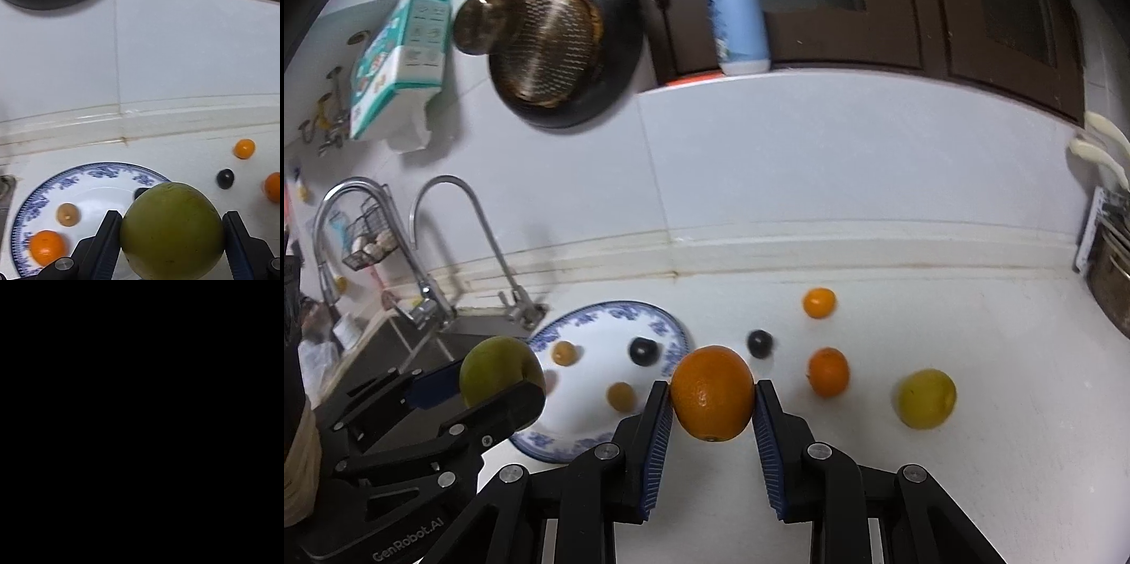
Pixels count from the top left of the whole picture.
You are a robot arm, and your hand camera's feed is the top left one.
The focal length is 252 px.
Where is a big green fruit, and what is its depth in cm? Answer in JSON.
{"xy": [171, 232], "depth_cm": 9.3}
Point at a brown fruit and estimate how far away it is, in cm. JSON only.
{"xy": [68, 213], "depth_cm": 26.5}
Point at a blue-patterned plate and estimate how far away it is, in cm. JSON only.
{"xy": [109, 176], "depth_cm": 34.1}
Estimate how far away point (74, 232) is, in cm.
26.5
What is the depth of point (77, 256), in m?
0.082
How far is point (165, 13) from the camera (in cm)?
33.9
